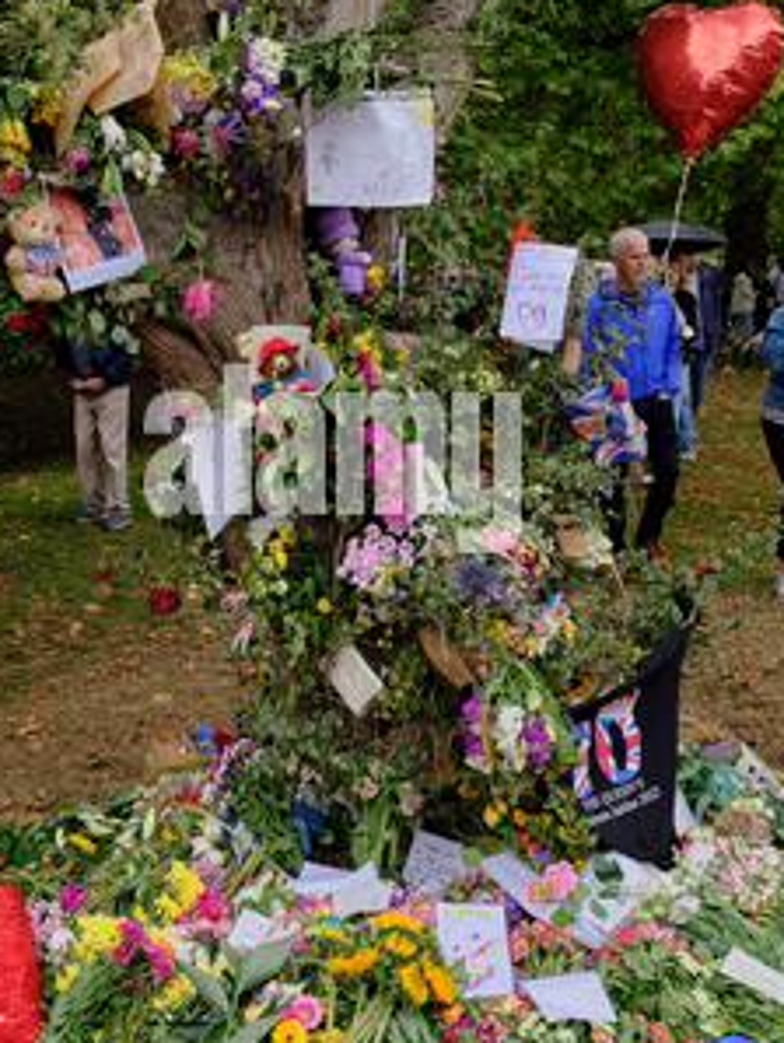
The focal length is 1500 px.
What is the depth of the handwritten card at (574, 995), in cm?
349.0
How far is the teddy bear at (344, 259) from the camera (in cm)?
393.0
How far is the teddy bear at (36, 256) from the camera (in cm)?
354.9
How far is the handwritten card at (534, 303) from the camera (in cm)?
381.4
